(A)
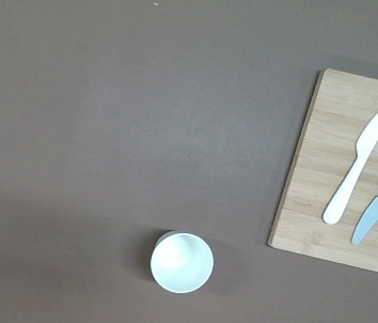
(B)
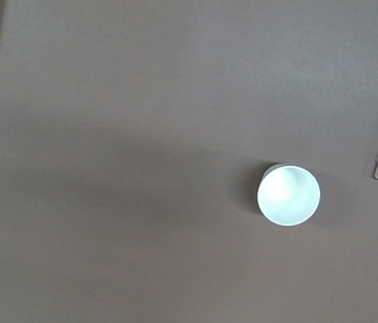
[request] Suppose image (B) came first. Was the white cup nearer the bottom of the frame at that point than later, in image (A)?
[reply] no
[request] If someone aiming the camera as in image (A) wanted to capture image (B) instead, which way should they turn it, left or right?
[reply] left
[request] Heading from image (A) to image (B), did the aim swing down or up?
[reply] down
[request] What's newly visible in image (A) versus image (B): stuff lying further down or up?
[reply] up
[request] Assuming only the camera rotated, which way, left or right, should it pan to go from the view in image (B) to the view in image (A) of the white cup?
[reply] right
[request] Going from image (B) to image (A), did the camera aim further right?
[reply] yes
